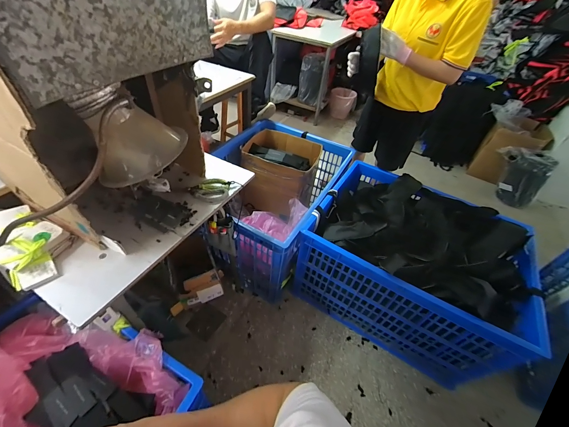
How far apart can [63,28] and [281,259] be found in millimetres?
832

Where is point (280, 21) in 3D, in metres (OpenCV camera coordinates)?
(-0.033, -1.667, 2.210)

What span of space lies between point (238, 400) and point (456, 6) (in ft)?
4.13

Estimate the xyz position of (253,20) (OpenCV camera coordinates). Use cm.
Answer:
(-16.4, -100.8, 132.9)

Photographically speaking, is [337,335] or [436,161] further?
[436,161]

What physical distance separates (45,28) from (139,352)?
717 millimetres

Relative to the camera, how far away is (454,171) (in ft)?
6.70

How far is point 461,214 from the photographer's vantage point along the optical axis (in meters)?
1.02

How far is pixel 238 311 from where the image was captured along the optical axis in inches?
47.75

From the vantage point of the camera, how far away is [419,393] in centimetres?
105.2

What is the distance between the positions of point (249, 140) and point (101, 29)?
1.12 meters

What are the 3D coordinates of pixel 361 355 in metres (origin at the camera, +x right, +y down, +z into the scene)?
(0.341, 0.628, 1.124)

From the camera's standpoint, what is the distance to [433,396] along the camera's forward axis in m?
1.04

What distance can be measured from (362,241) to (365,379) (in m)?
0.57

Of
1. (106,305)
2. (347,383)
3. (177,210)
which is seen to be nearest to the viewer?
(106,305)

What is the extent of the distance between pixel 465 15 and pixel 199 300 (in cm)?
141.7

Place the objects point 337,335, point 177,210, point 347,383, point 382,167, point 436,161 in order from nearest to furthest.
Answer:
point 177,210 → point 347,383 → point 337,335 → point 382,167 → point 436,161

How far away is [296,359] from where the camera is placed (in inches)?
42.60

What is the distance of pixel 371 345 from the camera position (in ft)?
3.78

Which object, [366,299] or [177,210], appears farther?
[366,299]

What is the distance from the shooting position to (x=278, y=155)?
4.629ft

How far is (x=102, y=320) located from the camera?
2.102 feet

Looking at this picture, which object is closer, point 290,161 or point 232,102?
point 290,161
